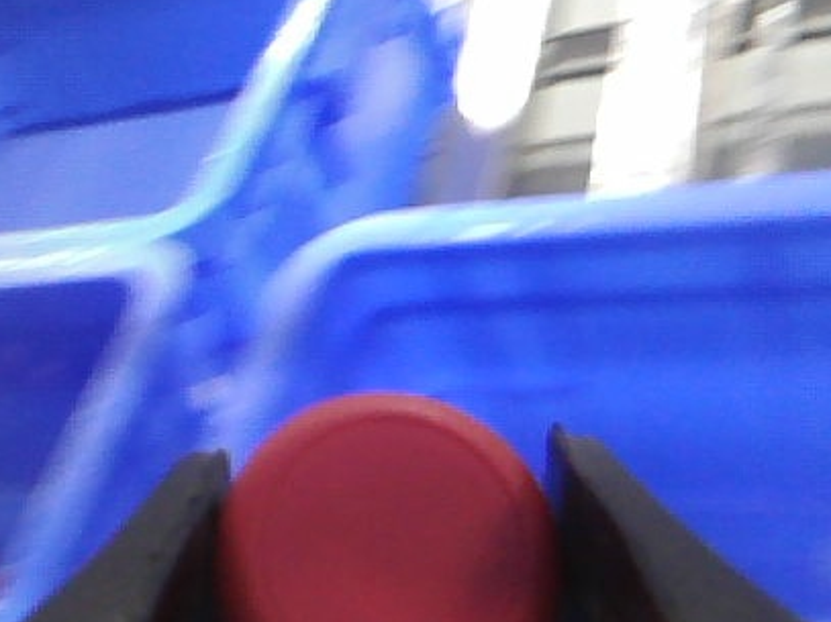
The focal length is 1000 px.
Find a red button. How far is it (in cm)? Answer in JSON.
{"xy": [386, 555], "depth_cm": 10.3}
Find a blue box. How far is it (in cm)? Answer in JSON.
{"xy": [205, 64], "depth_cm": 73.2}
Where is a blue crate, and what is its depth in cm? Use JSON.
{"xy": [795, 351], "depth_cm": 31.4}
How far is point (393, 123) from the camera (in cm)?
54.8
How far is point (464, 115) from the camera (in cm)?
61.4
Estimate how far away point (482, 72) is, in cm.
63.4
